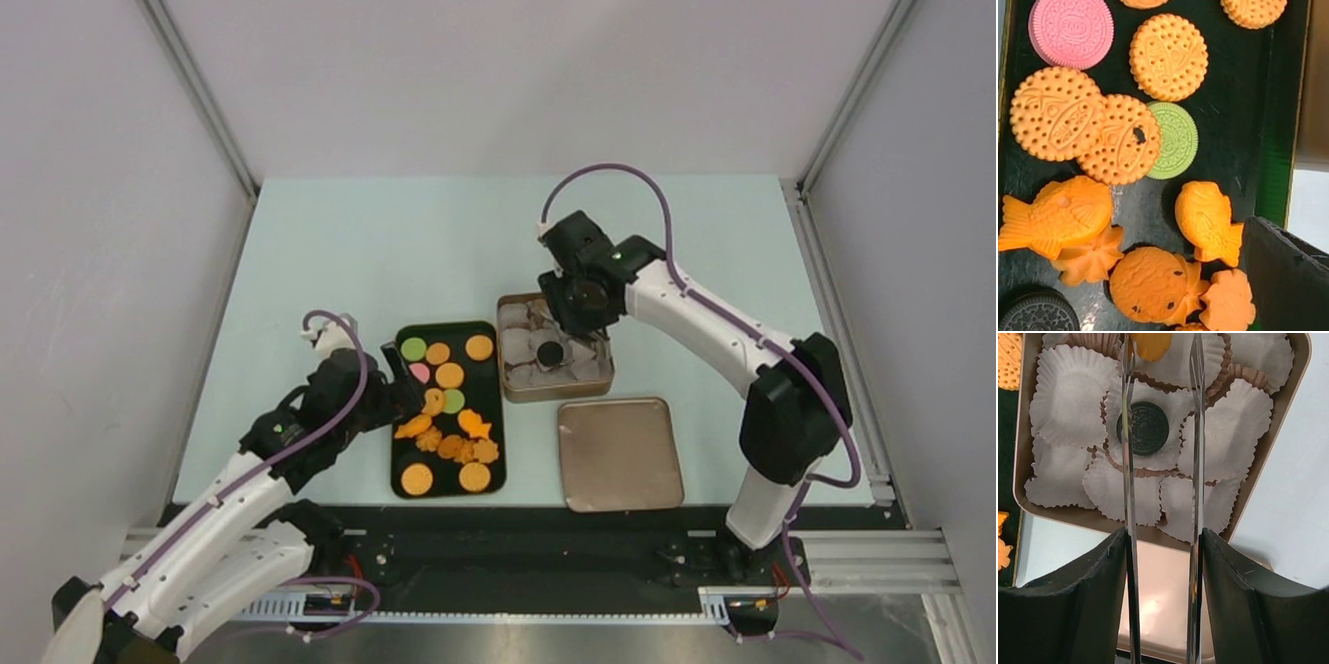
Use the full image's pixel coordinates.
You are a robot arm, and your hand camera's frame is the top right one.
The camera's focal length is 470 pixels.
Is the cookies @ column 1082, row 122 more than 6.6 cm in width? no
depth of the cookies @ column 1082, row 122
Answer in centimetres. 23.6 cm
